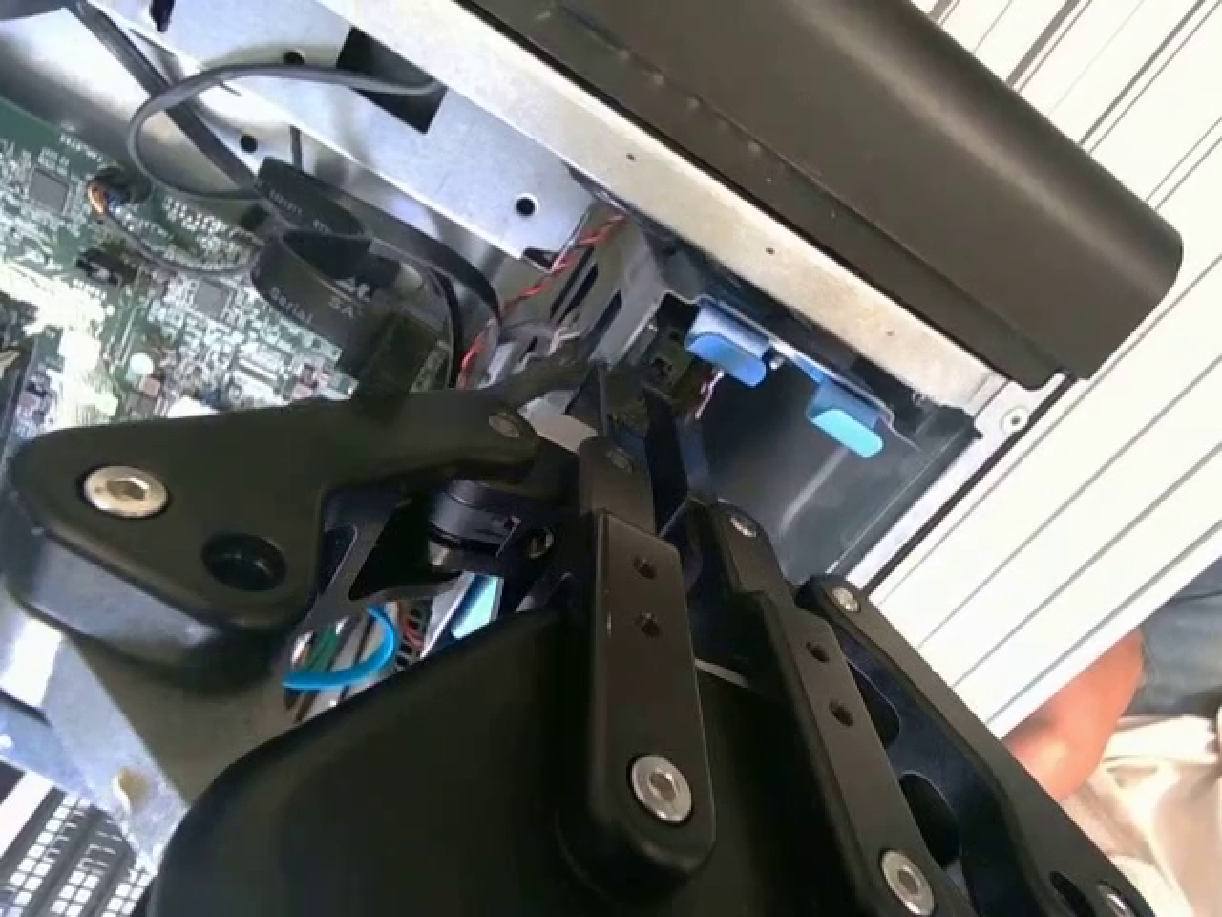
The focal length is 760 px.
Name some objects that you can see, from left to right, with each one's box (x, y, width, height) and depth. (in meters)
- green circuit board: [0, 99, 353, 367]; 0.281 m
- black cable: [71, 0, 183, 187]; 0.235 m
- black cable: [99, 206, 155, 73]; 0.266 m
- blue cable: [283, 606, 116, 86]; 0.247 m
- black cable: [433, 273, 31, 115]; 0.271 m

